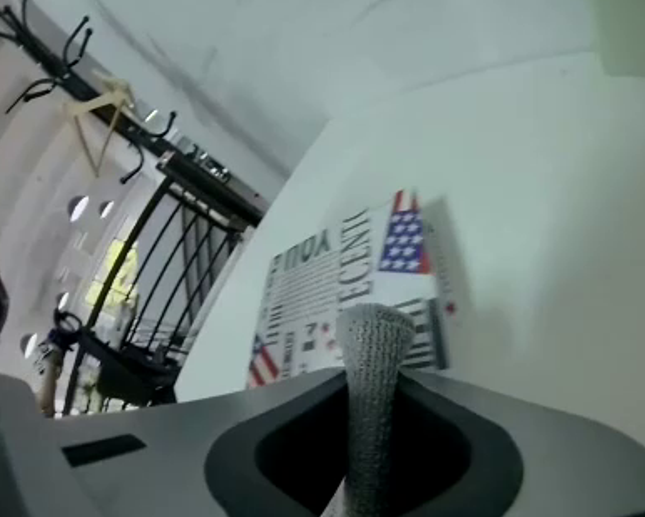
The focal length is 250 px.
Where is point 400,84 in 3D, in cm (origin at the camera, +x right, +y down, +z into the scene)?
(10.8, -26.3, 32.1)

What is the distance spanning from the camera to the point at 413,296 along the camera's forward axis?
12.9 centimetres

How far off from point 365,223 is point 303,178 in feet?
0.872

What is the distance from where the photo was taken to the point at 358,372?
0.299 feet

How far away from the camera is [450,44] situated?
0.734ft

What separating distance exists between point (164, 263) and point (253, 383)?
3.315 meters

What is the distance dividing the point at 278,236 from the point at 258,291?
0.280ft

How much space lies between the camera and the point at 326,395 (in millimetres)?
82

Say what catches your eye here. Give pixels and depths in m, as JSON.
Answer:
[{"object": "grey knitted cloth", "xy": [368, 402], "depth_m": 0.087}, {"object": "book", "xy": [336, 290], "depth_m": 0.176}]

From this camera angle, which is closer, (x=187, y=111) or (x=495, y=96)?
(x=495, y=96)

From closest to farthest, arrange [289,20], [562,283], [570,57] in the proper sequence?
1. [562,283]
2. [570,57]
3. [289,20]

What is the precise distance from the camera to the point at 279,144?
0.721 metres

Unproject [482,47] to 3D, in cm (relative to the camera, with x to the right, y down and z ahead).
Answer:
(17.5, -24.8, 20.3)

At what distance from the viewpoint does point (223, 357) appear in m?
0.321

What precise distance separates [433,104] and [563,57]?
16.4cm

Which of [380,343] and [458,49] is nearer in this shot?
[380,343]

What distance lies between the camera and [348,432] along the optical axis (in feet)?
0.289

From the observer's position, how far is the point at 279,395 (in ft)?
0.266
